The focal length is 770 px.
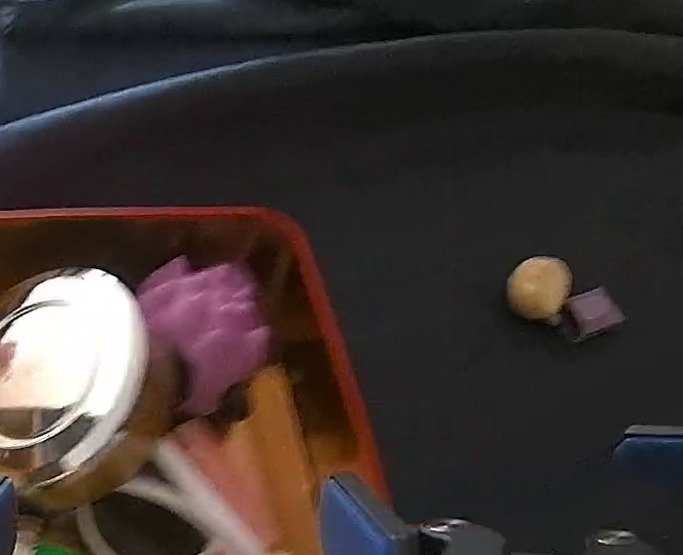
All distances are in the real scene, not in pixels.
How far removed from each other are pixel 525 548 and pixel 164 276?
180mm

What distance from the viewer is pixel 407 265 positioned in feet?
1.220

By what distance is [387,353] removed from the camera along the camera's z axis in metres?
0.337

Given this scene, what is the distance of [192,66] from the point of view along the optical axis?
418 mm

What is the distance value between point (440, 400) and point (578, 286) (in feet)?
0.398

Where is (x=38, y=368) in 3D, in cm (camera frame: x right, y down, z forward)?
(-9.3, 2.8, 22.4)

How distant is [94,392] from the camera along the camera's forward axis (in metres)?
0.218

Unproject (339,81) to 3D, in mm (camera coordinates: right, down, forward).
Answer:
(1, -98, 382)

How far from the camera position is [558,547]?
0.992 ft

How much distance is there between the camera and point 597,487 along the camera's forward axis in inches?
12.92

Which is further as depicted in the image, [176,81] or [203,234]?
[176,81]

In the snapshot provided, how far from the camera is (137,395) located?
0.711 ft

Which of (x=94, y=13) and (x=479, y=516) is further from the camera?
(x=94, y=13)

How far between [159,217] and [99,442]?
87 millimetres

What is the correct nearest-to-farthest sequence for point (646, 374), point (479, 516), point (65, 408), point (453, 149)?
point (65, 408) < point (479, 516) < point (646, 374) < point (453, 149)

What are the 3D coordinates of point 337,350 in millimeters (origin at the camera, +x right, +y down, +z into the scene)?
(-1, 24, 249)

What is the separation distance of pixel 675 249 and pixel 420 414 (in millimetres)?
229

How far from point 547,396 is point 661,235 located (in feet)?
0.544

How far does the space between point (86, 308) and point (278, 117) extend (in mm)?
170

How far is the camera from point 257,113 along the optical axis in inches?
14.25

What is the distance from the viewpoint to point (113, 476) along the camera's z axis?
21.8cm

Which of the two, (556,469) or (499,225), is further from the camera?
(499,225)

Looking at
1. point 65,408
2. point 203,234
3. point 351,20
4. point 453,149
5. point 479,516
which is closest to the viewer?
point 65,408
